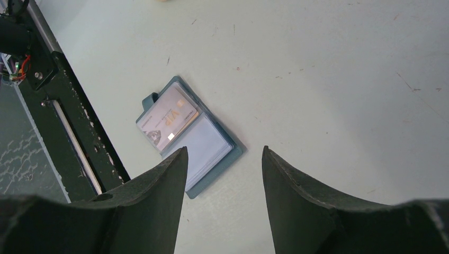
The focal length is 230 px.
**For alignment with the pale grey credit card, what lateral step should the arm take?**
78 millimeters to the left.

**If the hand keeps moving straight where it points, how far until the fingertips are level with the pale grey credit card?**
148 millimeters.

